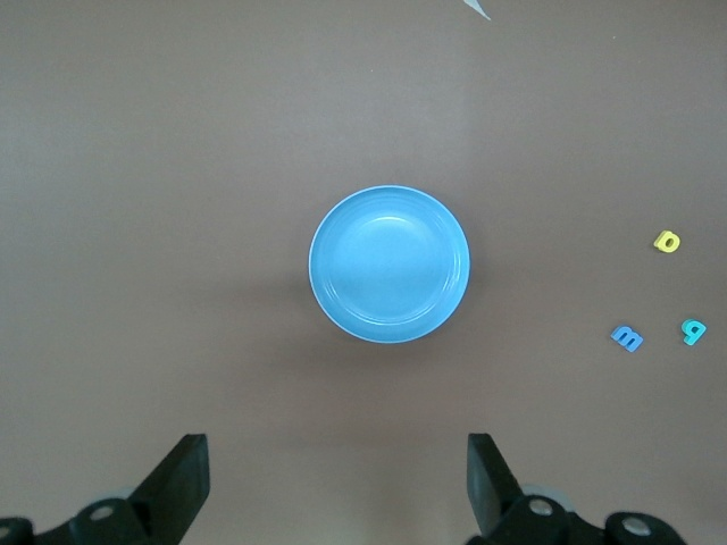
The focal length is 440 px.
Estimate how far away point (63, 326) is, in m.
0.577
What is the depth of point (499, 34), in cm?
50.8
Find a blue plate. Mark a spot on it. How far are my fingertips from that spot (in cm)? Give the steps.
Where the fingertips would meet: at (339, 443), depth ≈ 16.4 cm
Blue plate: at (389, 262), depth ≈ 55.7 cm
Ahead = object depth − fingertip depth = 55.7 − 16.4 = 39.3 cm
Right of the fingertips ≈ 3.8 cm
Down from the fingertips ≈ -8.1 cm
Total distance = √(ahead² + right² + down²) = √(39.3² + 3.8² + (-8.1)²) = 40.3 cm
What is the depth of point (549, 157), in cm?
53.6
